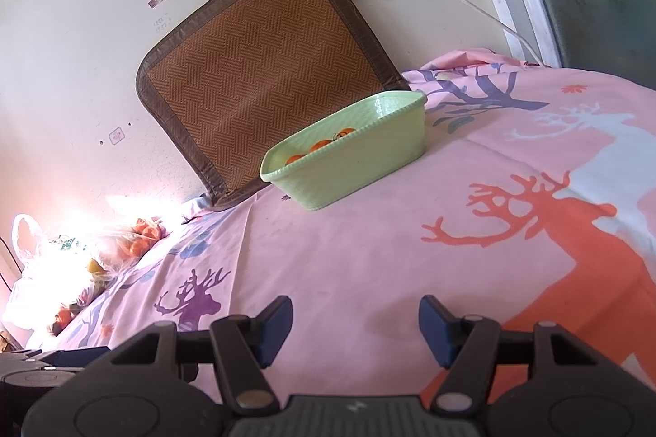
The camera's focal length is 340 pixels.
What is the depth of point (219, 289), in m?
0.275
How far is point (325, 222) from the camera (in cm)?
29.0
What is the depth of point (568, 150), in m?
0.212
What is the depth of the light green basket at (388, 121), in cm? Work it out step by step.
True size ~ 14.7 cm
Edge pixels: (277, 185), (423, 112)
Size in pixels = sqrt((423 - 277)**2 + (185 - 112)**2) = 163 px
Distance = focal length * true size / size in pixels = 340 * 14.7 / 163 = 30.7 cm
